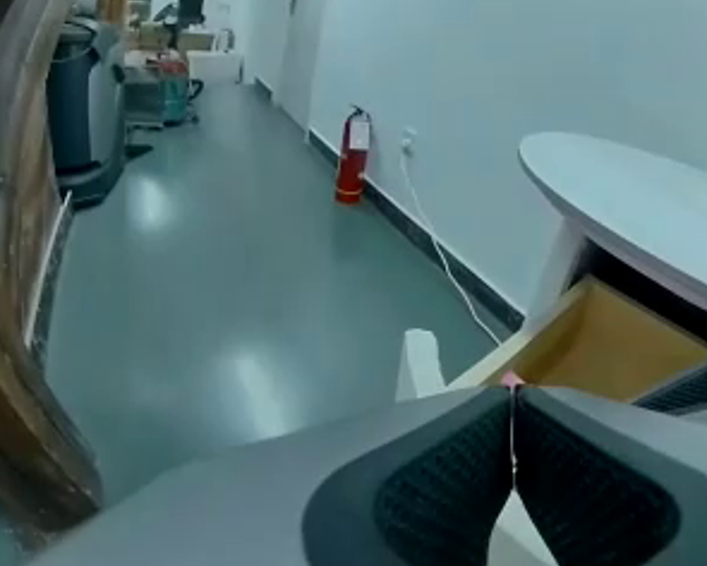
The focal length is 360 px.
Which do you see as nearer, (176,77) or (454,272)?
(454,272)

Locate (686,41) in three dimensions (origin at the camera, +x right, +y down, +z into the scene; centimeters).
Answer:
(68.0, -51.7, 44.0)

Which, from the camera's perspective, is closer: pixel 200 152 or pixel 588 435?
pixel 588 435

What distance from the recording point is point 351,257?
61.39 inches

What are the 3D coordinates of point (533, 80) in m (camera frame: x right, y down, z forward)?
(0.488, -0.591, 0.857)

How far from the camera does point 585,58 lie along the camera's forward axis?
0.683 meters

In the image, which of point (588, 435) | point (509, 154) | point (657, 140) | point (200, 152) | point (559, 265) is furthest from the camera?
point (200, 152)

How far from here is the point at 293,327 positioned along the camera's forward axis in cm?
125.6

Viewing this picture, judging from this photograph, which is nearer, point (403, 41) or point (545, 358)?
point (545, 358)

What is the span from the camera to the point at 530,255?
1039mm

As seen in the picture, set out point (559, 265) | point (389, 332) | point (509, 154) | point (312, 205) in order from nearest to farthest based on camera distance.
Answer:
point (559, 265) < point (509, 154) < point (389, 332) < point (312, 205)

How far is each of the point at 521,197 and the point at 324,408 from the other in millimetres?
835

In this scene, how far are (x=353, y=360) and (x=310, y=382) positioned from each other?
142mm

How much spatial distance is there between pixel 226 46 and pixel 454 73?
15.985 feet

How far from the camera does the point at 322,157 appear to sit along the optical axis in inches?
95.42

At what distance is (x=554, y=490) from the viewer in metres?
0.081

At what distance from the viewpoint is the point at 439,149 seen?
4.342 feet

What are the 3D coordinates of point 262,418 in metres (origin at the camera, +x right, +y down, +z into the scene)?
(-0.244, 0.347, 1.002)

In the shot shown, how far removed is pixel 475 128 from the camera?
1.123 m

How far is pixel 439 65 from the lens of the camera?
1.213m

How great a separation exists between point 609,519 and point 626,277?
40.3 cm

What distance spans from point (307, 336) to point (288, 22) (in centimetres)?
287.7

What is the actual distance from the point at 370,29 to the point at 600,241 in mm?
1889
